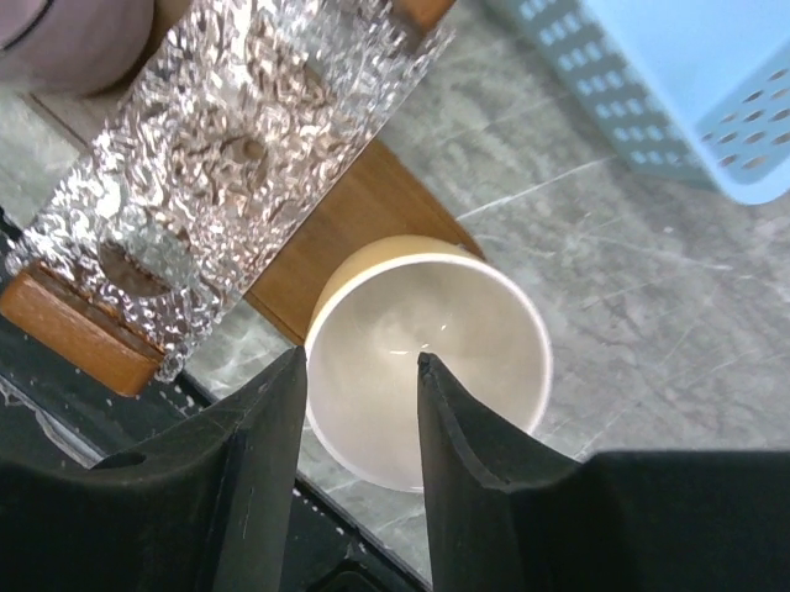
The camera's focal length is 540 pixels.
Question: right shift needed to reach the cream cup at pixel (464,358)? Answer yes or no.
Answer: Yes.

Question: how much to nudge the hand left or right for the tray at pixel (378,223)
(Unit: millimetres) A rough figure will do.
Answer: Right: 5 mm.

